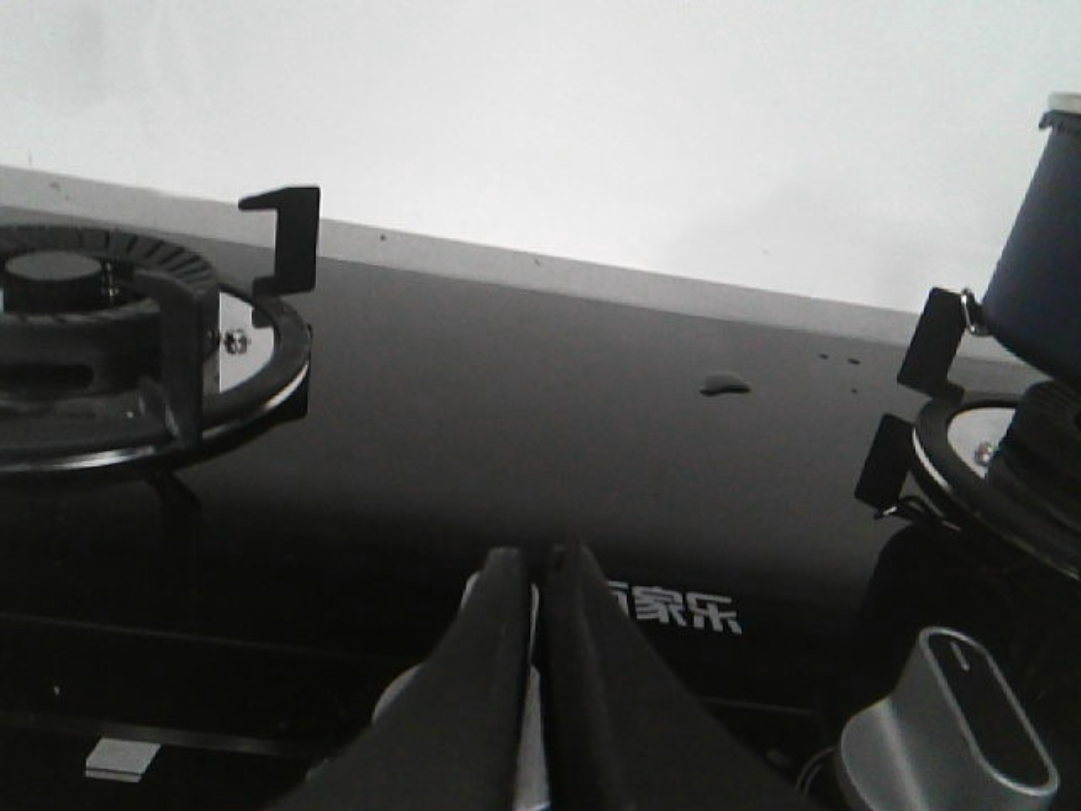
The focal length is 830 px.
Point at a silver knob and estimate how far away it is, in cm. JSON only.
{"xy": [955, 729], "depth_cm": 16.9}
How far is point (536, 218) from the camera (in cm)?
56.2
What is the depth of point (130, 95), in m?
0.53
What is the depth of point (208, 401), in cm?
28.5
